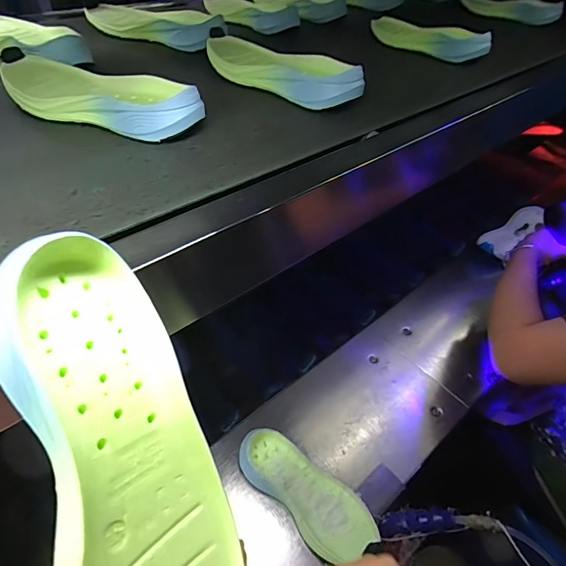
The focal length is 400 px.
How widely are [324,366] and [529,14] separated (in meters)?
1.00

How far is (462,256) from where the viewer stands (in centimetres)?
103.5

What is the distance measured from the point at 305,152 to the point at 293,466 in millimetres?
445

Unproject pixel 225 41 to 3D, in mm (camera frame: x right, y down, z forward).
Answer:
(-91, -385, 635)

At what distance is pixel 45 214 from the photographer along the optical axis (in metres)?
0.36

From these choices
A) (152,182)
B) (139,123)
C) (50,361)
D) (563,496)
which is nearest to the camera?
(50,361)

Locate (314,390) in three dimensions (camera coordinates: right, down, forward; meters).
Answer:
(0.058, 0.199, 0.737)

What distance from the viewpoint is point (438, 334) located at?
83.7cm

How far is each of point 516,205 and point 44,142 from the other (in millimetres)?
1067

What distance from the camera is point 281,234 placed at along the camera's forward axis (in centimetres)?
80.8

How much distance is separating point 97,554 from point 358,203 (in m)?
0.76

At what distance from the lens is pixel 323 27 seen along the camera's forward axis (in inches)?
35.69

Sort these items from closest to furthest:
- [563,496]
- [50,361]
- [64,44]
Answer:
[50,361]
[64,44]
[563,496]

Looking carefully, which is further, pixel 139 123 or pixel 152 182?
pixel 139 123

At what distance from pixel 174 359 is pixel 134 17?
75.5 cm

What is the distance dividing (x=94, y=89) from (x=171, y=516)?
499 millimetres

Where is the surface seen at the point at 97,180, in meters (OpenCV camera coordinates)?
(-0.187, -0.103, 0.401)

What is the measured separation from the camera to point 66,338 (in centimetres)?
23.7

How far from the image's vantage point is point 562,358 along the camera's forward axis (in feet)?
1.75

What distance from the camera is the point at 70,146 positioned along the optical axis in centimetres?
45.4

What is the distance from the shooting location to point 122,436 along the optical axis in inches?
9.43

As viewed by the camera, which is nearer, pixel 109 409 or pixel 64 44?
pixel 109 409

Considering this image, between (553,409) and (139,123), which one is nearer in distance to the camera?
(139,123)
